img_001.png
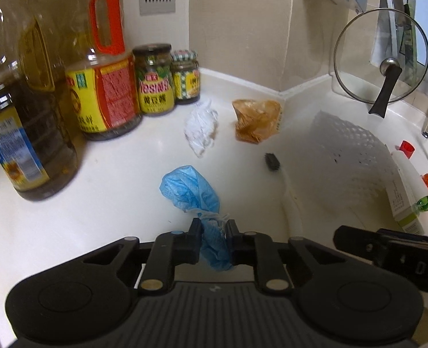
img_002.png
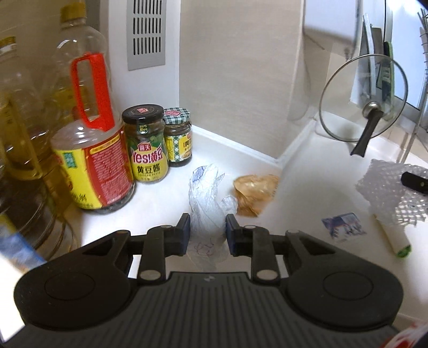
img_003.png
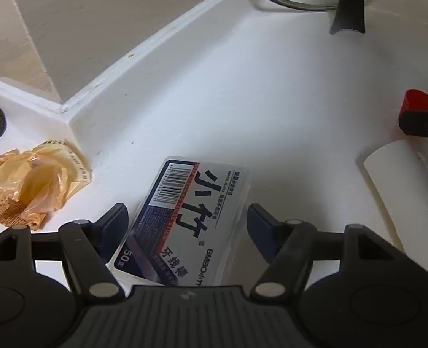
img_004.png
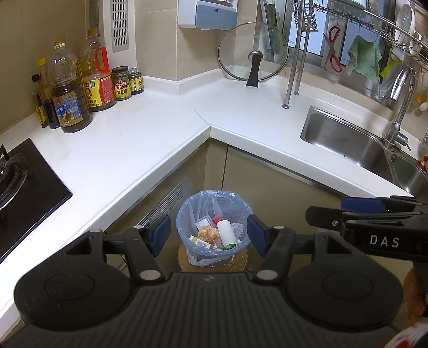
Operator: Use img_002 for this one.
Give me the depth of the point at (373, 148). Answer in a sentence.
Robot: The camera is separated from the point at (373, 148) by 522 millimeters.
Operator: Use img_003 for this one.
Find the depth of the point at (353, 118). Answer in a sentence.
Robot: Relative to the camera, the point at (353, 118) sits at a depth of 230 millimeters.
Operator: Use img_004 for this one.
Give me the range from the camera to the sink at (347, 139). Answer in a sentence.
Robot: By my estimate, the sink at (347, 139) is 739 millimeters from the camera.
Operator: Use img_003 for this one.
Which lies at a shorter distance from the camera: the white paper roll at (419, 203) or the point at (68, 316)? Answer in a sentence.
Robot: Of the white paper roll at (419, 203) and the point at (68, 316), the camera is closer to the point at (68, 316).
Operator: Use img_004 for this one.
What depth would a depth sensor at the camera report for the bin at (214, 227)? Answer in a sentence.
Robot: The z-distance from the camera to the bin at (214, 227) is 688 millimeters.
